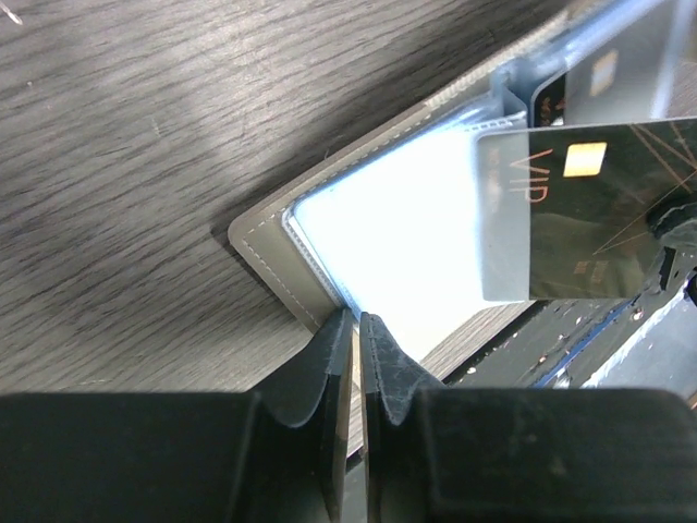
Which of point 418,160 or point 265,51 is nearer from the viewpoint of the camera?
point 265,51

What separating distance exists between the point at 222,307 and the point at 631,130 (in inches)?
4.37

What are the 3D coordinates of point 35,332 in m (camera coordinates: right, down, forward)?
(-0.067, 0.015, 0.102)

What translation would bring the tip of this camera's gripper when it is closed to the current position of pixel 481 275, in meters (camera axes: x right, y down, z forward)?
(0.045, -0.014, 0.013)

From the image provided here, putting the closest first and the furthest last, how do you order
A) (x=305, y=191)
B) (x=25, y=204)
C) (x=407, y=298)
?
1. (x=25, y=204)
2. (x=305, y=191)
3. (x=407, y=298)

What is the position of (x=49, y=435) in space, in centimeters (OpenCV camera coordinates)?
(-2.1, 1.2, 3.3)

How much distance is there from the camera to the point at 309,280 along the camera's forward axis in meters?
0.133

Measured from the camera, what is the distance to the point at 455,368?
0.215m

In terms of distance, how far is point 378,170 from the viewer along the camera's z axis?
123 millimetres

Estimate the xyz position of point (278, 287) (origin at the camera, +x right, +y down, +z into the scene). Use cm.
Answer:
(-1.9, 0.7, 13.0)

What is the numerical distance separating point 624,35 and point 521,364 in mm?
172

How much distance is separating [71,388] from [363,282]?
0.079 metres

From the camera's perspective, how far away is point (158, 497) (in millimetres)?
30

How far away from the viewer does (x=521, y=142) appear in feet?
0.397

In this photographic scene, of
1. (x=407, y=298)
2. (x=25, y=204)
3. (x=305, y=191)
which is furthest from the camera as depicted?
(x=407, y=298)

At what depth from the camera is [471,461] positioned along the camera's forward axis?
3.2cm

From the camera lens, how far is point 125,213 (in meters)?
0.102

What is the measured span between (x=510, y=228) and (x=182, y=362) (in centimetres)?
10.2

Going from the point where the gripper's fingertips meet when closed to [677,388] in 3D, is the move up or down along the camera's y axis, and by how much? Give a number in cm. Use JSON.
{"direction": "down", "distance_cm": 12.9}

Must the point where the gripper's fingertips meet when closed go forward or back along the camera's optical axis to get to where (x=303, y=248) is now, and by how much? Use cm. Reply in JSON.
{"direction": "back", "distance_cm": 2.3}

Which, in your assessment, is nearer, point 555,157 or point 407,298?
point 555,157

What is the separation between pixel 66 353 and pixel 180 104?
0.061 metres

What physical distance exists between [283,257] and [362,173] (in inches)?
1.19

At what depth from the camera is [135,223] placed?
0.342ft

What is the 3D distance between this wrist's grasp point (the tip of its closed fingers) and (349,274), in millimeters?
20

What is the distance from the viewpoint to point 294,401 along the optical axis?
0.077m
